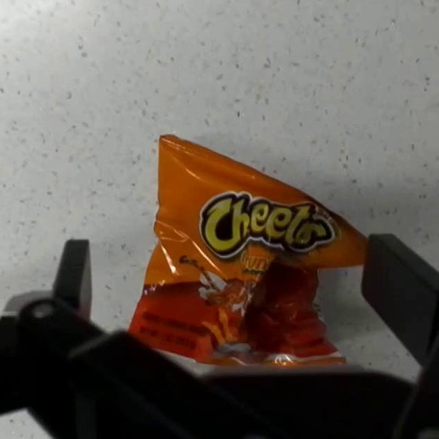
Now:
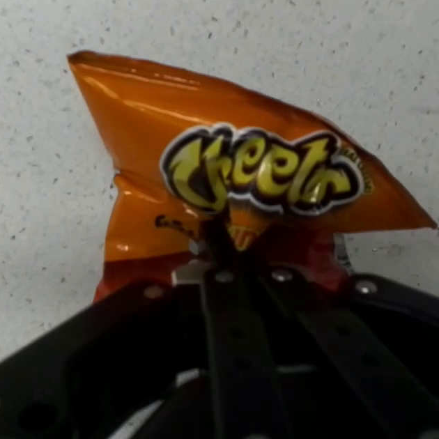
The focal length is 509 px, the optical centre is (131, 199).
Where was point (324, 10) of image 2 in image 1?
[324, 59]
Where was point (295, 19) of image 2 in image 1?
[302, 75]
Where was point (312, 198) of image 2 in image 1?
moved
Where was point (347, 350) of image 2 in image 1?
on the gripper
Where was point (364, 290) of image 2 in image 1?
on the gripper
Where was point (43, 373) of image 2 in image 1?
on the gripper
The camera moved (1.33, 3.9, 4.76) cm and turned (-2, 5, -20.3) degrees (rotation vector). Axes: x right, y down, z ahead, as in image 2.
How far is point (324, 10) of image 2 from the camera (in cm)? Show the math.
Match in image 1: (324, 59)
Lens distortion: small
Corrected for the turn = (324, 59) rotated by (2, -5, 20.3) degrees = (315, 111)
Shift in y = 111 - 10 = 101 px
Pixels from centre = 111 - 199 = -88 px
Depth = (focal length · move down - pixels from centre · move ahead) / shift = (509 · 3.9 - (-88) · 4.76) / 101 = (1985.1 - (-418.88)) / 101 = 2403.98 / 101 = 23.8 cm
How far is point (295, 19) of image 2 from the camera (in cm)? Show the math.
Match in image 1: (302, 75)
Lens distortion: small
Corrected for the turn = (302, 75) rotated by (2, -5, 20.3) degrees = (290, 118)
Shift in y = 118 - 19 = 99 px
Pixels from centre = 118 - 199 = -81 px
Depth = (focal length · move down - pixels from centre · move ahead) / shift = (509 · 3.9 - (-81) · 4.76) / 99 = (1985.1 - (-385.56)) / 99 = 2370.66 / 99 = 23.9 cm
